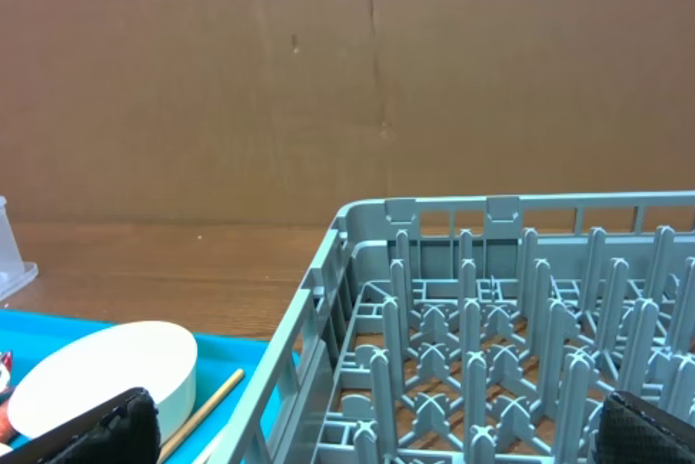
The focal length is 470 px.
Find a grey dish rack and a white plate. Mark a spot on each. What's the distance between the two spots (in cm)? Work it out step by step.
Grey dish rack: at (534, 317), depth ≈ 36.5 cm
White plate: at (133, 354), depth ≈ 34.9 cm
Gap in the image plane ≈ 30.9 cm
Depth gap = 36.5 − 34.9 = 1.6 cm
Total distance = √(gap in the image plane² + depth gap²) = √(30.9² + 1.6²) = 30.9 cm
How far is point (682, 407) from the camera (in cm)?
23.9
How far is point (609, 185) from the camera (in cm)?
55.5
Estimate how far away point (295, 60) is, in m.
0.576
